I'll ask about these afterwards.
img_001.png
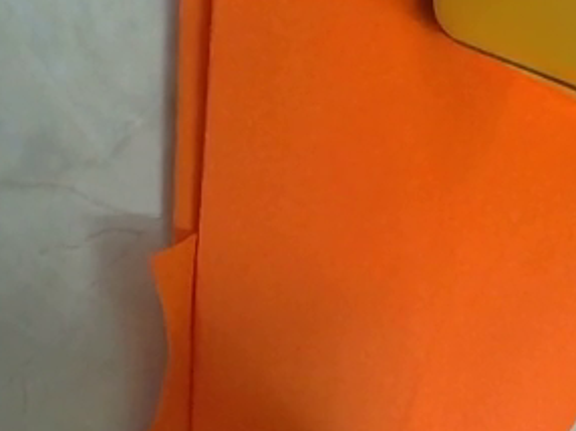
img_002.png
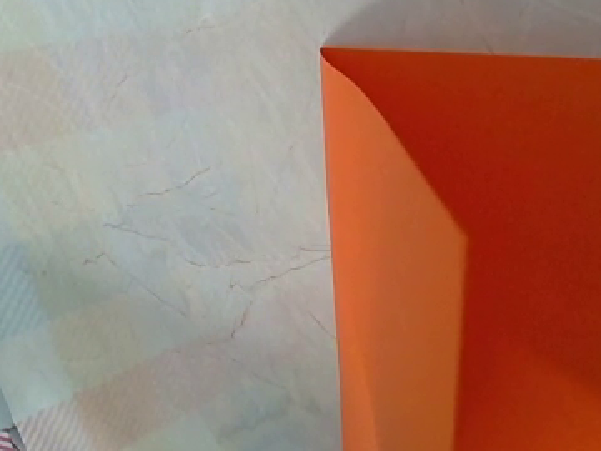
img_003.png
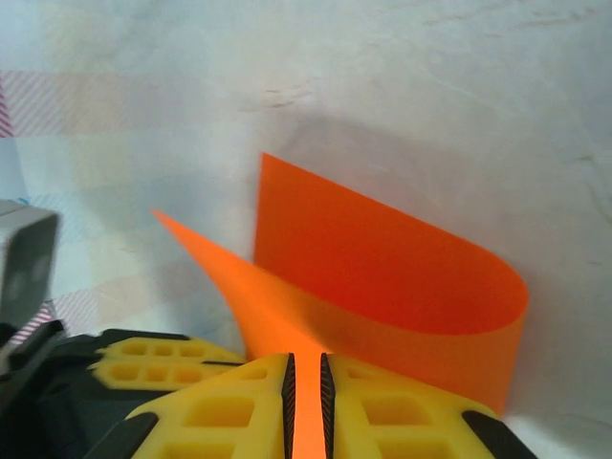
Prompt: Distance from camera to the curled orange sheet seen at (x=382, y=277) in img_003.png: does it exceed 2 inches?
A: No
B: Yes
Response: B

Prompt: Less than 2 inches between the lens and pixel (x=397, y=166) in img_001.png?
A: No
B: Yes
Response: A

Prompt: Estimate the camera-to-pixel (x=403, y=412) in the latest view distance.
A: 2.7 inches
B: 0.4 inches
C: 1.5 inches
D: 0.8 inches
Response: A

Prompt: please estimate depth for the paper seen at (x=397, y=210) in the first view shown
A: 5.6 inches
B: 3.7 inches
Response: B

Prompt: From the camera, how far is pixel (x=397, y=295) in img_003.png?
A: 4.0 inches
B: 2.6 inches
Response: A

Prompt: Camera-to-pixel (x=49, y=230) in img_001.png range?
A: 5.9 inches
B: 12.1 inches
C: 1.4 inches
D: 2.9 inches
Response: D

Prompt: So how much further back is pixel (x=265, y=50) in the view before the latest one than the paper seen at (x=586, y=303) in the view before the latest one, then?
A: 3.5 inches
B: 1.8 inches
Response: B

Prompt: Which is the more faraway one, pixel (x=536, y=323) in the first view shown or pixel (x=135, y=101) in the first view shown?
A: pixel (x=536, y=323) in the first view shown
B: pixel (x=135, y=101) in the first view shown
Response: A

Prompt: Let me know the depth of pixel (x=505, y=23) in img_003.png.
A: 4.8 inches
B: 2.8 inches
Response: B

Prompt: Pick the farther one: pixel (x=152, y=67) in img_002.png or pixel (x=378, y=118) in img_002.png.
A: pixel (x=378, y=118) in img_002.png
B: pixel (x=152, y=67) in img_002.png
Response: B

